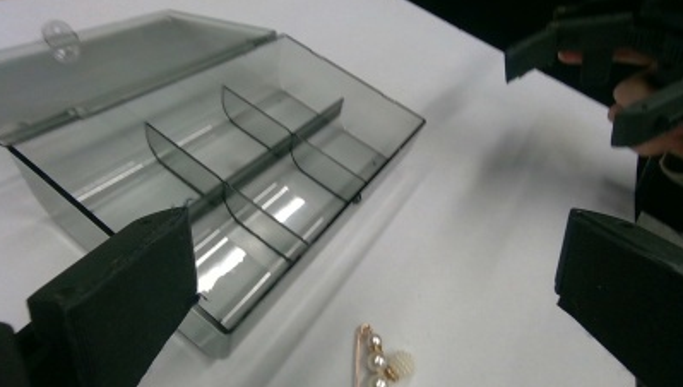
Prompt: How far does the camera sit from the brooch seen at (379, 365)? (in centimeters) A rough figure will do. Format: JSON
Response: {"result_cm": 17}

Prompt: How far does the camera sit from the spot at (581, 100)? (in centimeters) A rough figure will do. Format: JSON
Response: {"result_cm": 45}

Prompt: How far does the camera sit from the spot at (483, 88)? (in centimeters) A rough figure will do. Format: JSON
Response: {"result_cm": 40}

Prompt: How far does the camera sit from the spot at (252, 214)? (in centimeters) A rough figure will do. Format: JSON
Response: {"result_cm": 22}

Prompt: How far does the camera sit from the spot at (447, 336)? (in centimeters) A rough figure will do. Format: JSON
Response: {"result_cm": 20}

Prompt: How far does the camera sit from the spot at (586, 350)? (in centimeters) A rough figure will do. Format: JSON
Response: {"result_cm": 22}

